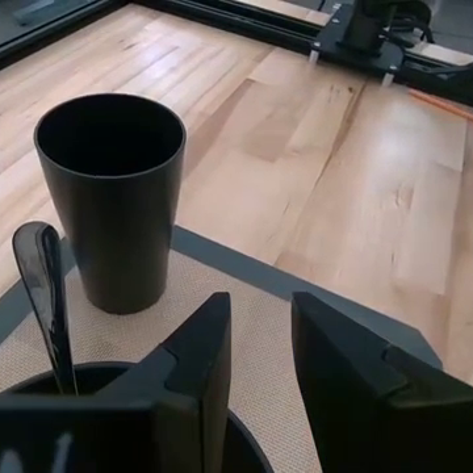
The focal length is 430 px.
Q: Which half, bottom or top, does the cup occupy after the frame is given a three-quarter turn clockwise?
A: bottom
Q: In a selfie-style mirrored version of this photo, is the cup on the left side?
A: no
